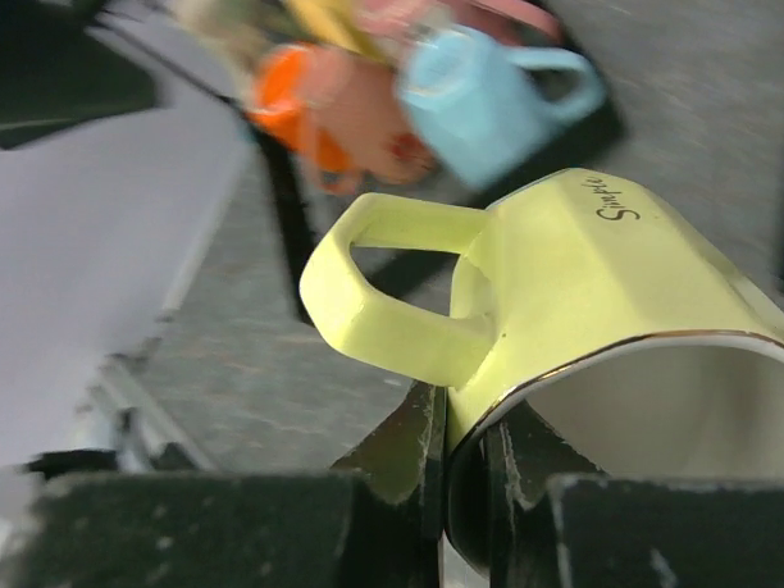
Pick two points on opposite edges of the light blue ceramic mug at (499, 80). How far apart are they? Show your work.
True size ≈ 9.6 cm
Endpoints: (422, 138), (546, 47)
Size in pixels = √((546 - 422)² + (138 - 47)²) = 154 px
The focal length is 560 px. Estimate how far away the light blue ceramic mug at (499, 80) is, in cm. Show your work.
Depth = focal length · true size / size in pixels = 560 · 9.6 / 154 = 34.9 cm
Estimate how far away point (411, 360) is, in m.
0.110
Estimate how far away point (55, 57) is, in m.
0.214
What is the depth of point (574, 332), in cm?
10.1
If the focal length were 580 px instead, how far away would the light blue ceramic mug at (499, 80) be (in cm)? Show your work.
Depth = focal length · true size / size in pixels = 580 · 9.6 / 154 = 36.2 cm
